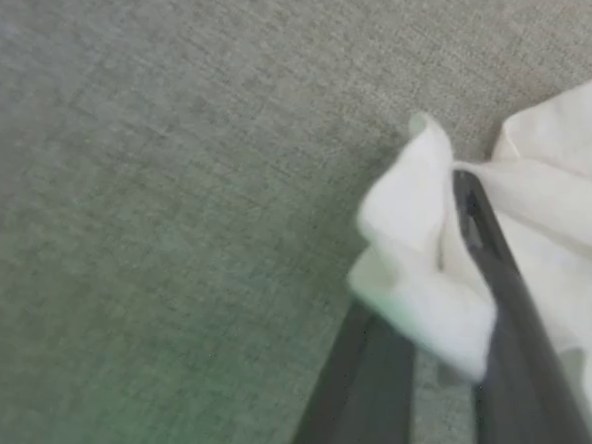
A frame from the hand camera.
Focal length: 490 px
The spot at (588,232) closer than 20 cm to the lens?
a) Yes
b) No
a) Yes

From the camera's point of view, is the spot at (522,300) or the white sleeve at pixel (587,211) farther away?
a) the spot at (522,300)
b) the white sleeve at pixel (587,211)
b) the white sleeve at pixel (587,211)

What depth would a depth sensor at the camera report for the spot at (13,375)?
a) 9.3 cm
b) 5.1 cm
a) 9.3 cm

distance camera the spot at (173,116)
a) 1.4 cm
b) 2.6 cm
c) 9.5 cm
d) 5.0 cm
c) 9.5 cm

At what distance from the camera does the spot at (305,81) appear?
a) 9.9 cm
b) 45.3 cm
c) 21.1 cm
a) 9.9 cm

